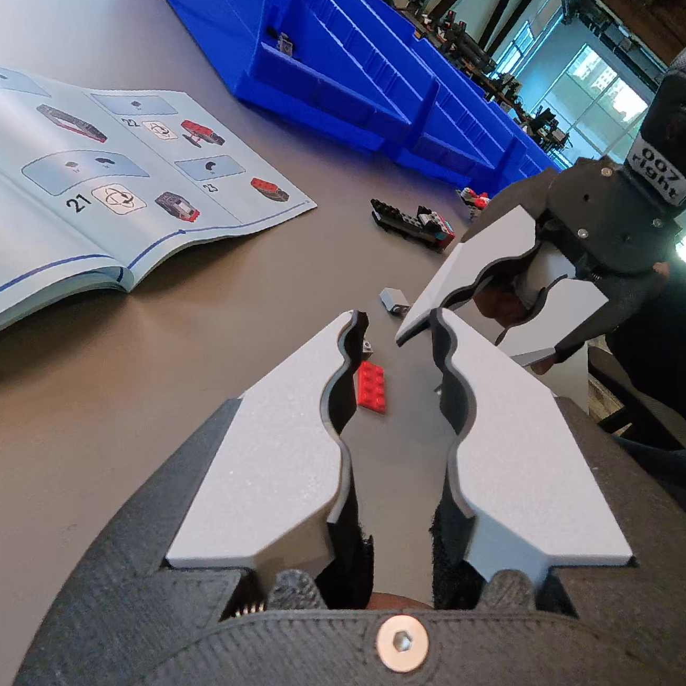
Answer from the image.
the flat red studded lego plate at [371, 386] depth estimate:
23.4 centimeters.
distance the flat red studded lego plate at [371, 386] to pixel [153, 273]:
12.0 centimeters.
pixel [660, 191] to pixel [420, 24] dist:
424.3 centimeters.
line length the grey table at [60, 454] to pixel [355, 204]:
31.4 centimeters.
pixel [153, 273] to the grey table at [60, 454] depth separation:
7.0 centimeters.
